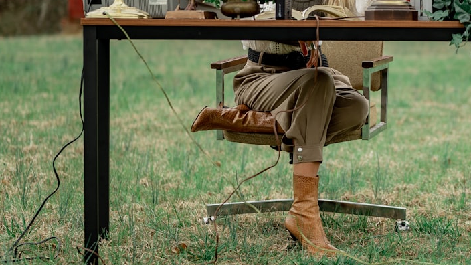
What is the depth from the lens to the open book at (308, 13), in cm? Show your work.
Opposite edges: (254, 16), (348, 13)
Real span across the line of sight ≈ 33.5 cm
Span in pixels = √((348 − 254)² + (16 − 13)²) = 94 px
Focal length ≈ 810 px
Distance = focal length × real span / span in pixels = 810 × 33.5 / 94 = 288.7 cm
